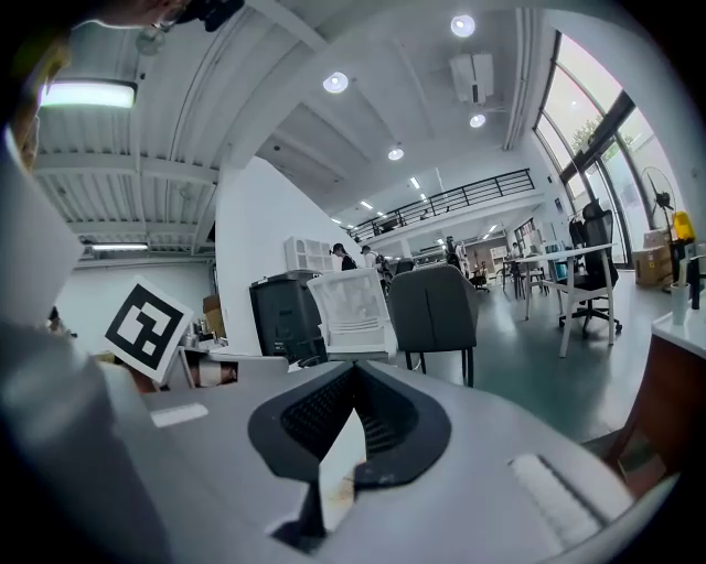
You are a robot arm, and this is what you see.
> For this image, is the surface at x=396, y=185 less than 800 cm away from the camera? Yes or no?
yes
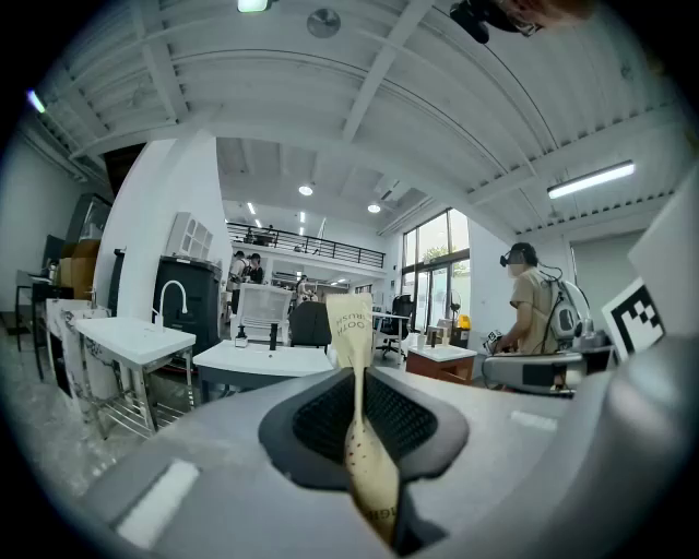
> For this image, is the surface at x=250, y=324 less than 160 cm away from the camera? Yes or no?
yes
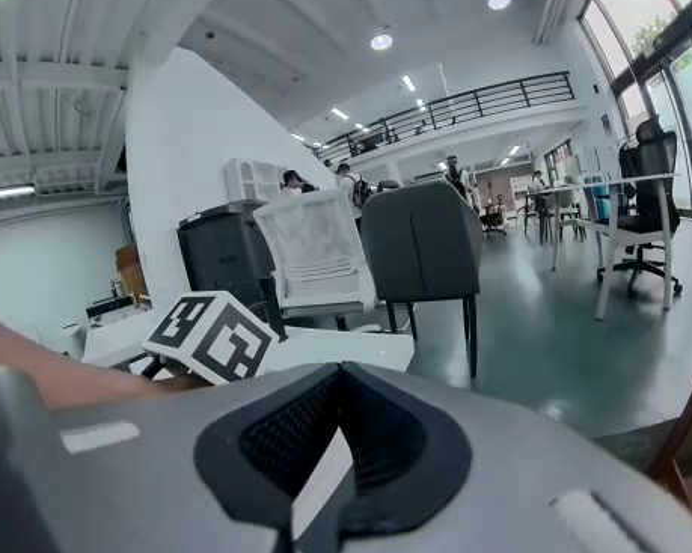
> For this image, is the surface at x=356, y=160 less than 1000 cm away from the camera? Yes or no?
yes
